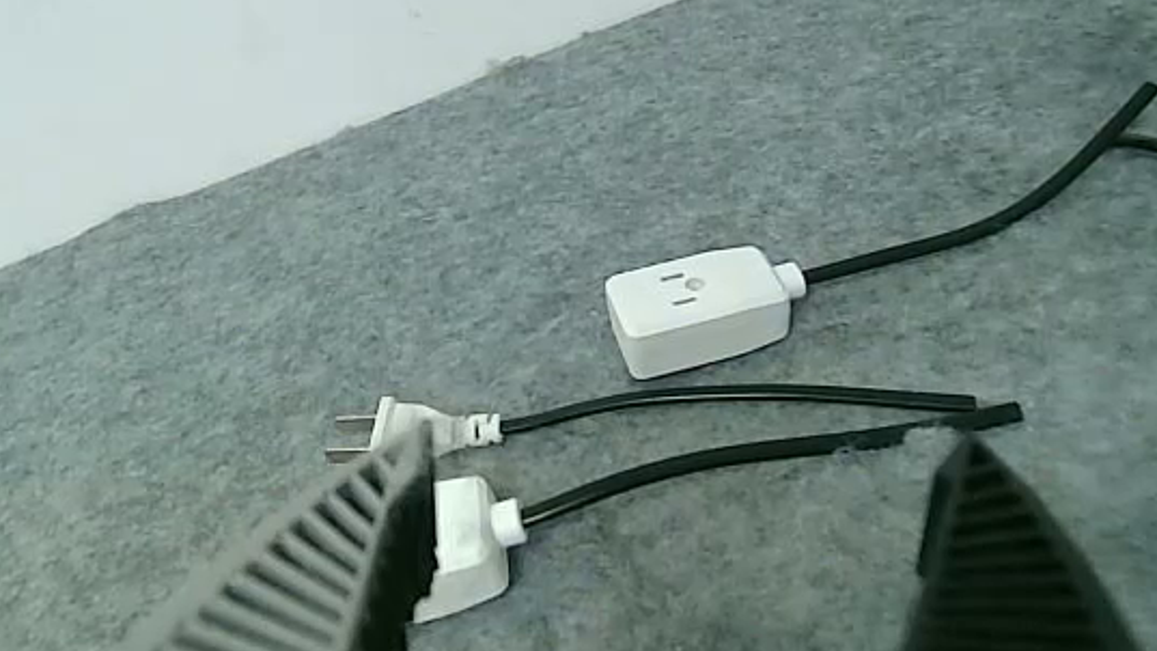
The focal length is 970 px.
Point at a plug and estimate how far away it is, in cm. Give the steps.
Pixel: (699, 309)
Opposite edges: (615, 331), (803, 283)
Size in pixels = sqrt((803 - 615)^2 + (331 - 283)^2) = 194 px
Physical size: about 5.7 cm
Distance = focal length * physical size / size in pixels = 970 * 5.7 / 194 = 28.5 cm
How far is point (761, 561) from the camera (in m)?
0.23
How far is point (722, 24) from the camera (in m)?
0.44
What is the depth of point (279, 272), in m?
0.39
